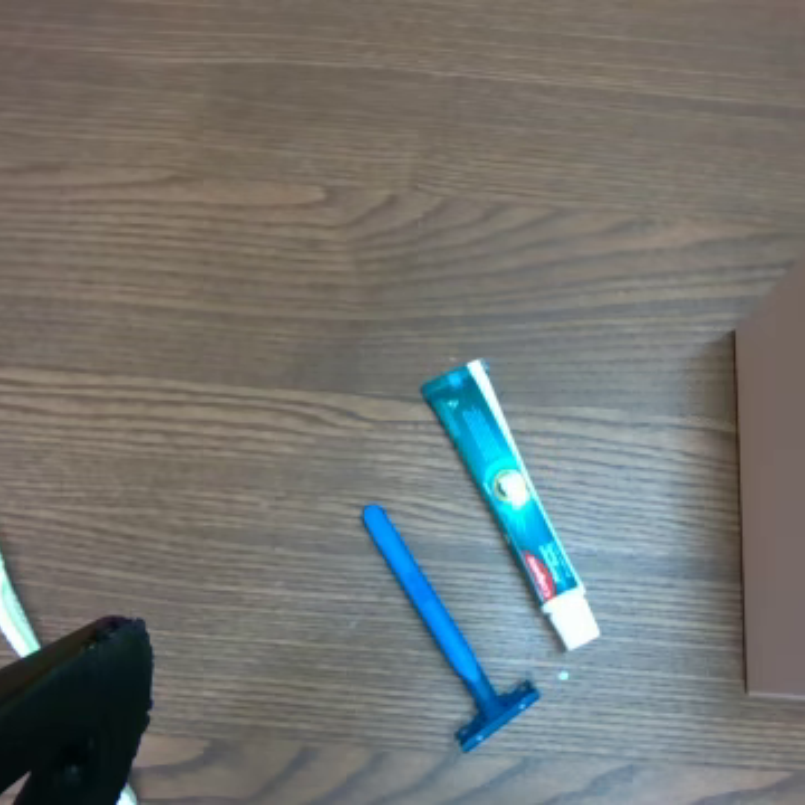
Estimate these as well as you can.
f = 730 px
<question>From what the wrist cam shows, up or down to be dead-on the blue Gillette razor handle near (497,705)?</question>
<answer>down</answer>
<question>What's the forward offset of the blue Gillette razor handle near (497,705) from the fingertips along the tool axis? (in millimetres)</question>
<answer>150</answer>
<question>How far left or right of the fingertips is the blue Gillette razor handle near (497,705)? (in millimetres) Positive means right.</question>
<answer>3</answer>
